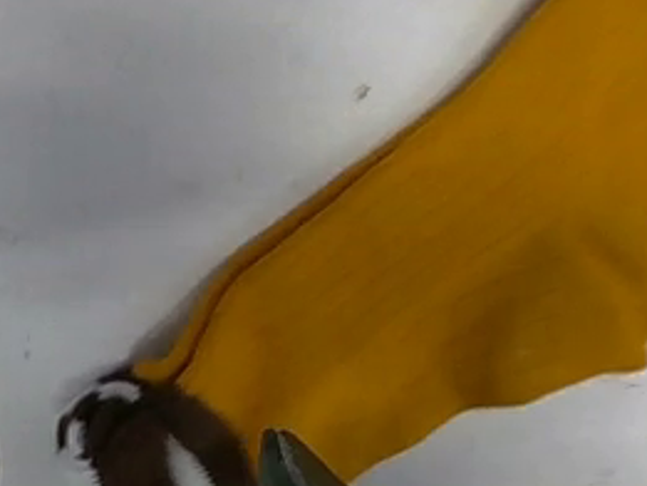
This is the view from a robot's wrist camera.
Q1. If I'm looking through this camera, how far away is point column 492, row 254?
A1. ~23.9cm

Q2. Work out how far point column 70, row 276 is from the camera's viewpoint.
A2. ~19.4cm

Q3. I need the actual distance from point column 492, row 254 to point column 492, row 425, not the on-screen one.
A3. ~6.3cm

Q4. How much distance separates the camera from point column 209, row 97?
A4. ~19.0cm

